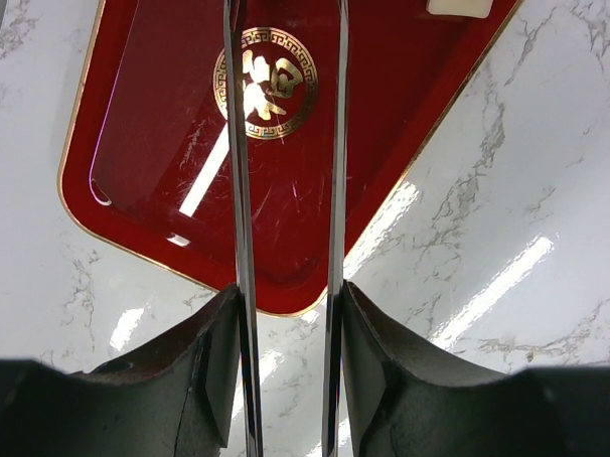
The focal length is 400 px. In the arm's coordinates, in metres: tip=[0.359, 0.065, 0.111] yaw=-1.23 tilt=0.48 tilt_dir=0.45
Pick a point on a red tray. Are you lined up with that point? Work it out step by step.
Red tray: pixel (148, 125)
Spot straight below the gripper: (300, 211)
Offset right in the picture ~ -0.085 m
Offset up in the picture ~ 0.050 m
Picture right, in the arm's axes = (cos(yaw), sin(yaw)) = (cos(-1.23), sin(-1.23)) = (0.334, -0.942)
Picture up, in the arm's axes = (-sin(yaw), cos(yaw)) = (0.942, 0.334)
Move = offset right * picture right + offset up * picture up = -0.085 * (0.334, -0.942) + 0.050 * (0.942, 0.334) = (0.019, 0.097) m
Target = tip + move = (0.359, 0.065) + (0.019, 0.097) = (0.378, 0.162) m
Distance to move = sqrt(0.019**2 + 0.097**2) = 0.099 m
Lined up (within 0.02 m)? 0.099 >= 0.02, so no
